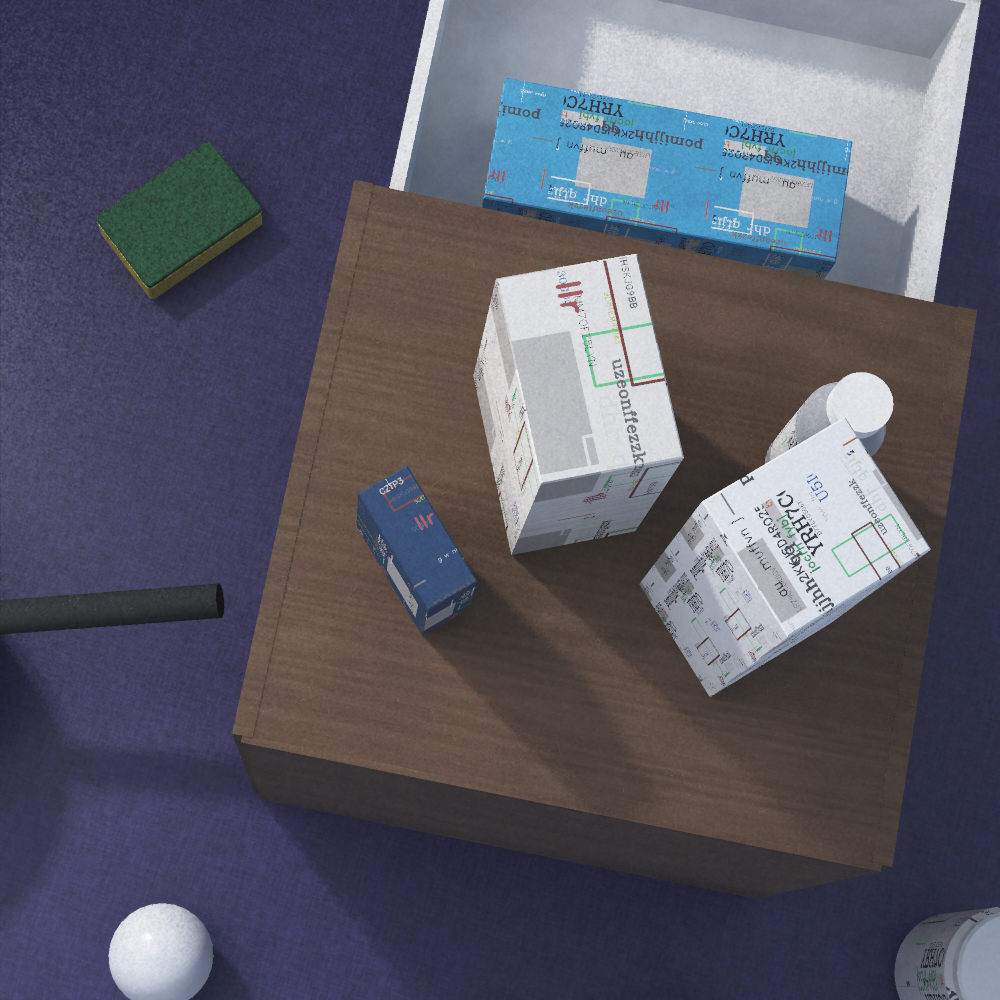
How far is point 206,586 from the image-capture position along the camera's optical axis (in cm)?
140.8

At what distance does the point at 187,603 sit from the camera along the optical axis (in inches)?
55.22

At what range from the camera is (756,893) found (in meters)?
1.486

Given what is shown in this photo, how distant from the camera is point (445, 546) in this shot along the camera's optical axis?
1119 mm

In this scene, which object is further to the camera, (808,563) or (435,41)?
(435,41)

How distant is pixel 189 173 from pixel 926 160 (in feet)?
1.713

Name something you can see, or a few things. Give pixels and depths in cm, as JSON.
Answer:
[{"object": "sponge", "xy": [180, 220], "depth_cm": 156.8}]

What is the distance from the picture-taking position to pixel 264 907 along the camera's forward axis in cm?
150.6

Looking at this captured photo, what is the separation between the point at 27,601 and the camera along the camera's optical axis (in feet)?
4.650

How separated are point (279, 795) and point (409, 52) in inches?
21.72

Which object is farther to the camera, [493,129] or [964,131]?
[964,131]

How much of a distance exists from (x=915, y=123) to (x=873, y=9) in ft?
0.262

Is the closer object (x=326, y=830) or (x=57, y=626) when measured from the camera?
(x=57, y=626)

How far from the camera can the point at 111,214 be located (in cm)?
156.6

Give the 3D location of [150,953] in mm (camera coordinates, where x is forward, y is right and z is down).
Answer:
(1430, -221, 286)

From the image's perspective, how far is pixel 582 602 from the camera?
3.944 feet

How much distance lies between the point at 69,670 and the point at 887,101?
655mm

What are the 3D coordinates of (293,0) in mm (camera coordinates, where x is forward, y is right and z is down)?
(1644, -150, -363)
